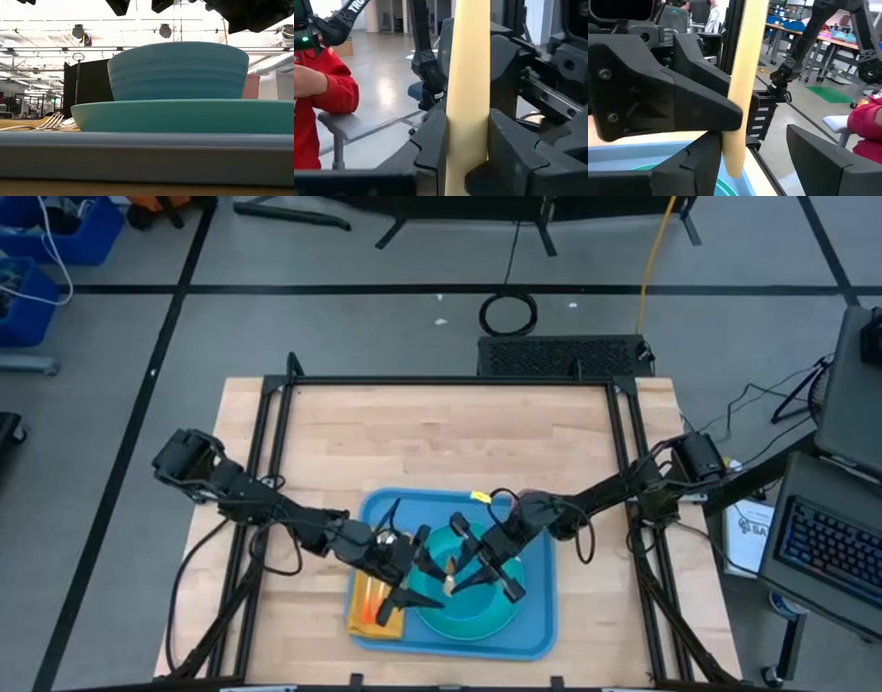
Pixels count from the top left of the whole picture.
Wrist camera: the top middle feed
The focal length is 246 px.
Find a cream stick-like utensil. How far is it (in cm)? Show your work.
Location: (467, 53)
Endpoints: (449, 82), (489, 84)
Size in pixels = √((489 − 449)² + (84 − 82)²) = 40 px
Real size ≈ 1.6 cm
Depth = focal length × real size ÷ size in pixels = 246 × 1.6 ÷ 40 = 9.8 cm
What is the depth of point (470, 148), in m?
0.099
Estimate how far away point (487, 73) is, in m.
0.101
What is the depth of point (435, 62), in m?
0.696
